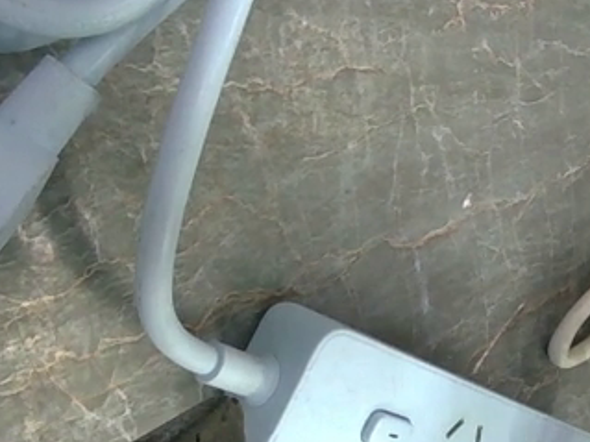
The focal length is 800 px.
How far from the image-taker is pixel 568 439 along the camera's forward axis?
0.921 ft

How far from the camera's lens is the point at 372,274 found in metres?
0.240

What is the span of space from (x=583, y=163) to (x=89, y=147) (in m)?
0.180

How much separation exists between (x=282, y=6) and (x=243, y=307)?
0.249ft

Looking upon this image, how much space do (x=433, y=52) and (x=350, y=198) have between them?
0.048m

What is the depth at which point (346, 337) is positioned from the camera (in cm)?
20.2

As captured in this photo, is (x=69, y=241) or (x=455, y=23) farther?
(x=455, y=23)

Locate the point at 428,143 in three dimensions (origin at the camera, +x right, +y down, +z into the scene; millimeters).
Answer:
(40, -23, 239)

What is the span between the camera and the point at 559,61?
26.4cm

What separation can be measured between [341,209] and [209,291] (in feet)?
0.143

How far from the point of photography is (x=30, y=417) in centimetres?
19.1

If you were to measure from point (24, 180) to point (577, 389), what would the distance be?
0.258 metres

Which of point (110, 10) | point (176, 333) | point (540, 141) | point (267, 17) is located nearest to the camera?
point (110, 10)

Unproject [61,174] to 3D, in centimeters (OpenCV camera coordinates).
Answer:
(-4.7, -0.9, 18.2)

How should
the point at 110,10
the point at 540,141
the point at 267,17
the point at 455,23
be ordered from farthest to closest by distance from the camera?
the point at 540,141, the point at 455,23, the point at 267,17, the point at 110,10

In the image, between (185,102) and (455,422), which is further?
(455,422)

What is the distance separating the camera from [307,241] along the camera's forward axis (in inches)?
8.79

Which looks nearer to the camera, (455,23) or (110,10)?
(110,10)

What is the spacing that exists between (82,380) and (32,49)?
0.243 feet

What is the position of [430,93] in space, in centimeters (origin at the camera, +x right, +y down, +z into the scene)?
(4.0, -3.7, 23.5)

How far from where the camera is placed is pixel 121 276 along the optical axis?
0.640 feet

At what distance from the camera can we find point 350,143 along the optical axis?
0.223 m

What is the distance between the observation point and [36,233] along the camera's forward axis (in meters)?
0.182
